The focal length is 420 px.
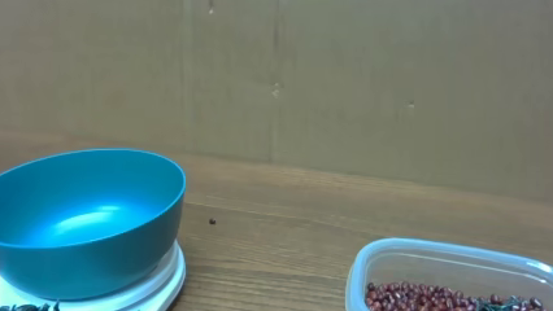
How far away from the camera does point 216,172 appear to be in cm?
61.3

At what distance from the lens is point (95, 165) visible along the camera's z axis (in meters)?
0.40

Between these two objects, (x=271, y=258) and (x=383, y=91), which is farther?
(x=383, y=91)

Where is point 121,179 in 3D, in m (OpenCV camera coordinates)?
(-0.152, 0.024, 0.408)

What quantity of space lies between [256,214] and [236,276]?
121 millimetres

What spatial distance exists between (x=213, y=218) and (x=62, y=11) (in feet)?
1.42

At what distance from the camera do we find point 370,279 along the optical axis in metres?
0.32

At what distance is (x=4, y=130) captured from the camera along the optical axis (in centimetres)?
75.4

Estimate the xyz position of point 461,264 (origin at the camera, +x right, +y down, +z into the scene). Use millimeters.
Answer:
(143, 85, 325)

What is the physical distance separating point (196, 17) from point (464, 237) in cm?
45.7

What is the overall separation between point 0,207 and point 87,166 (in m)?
0.08

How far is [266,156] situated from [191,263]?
0.893 ft

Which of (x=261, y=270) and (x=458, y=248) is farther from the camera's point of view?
(x=261, y=270)

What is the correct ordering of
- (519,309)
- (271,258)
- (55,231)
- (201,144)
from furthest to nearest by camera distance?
(201,144) → (271,258) → (55,231) → (519,309)

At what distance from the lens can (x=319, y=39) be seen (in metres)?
0.58

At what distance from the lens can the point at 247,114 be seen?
63.7 centimetres

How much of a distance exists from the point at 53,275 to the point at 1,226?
4.00 inches

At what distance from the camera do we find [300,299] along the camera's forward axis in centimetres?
37.0

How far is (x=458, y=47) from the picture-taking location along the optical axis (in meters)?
0.54

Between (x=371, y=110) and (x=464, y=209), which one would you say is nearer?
(x=464, y=209)

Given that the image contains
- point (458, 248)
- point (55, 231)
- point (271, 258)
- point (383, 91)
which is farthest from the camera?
point (383, 91)

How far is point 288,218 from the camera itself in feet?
1.64

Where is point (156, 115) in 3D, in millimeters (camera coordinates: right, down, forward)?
(-194, -63, 678)
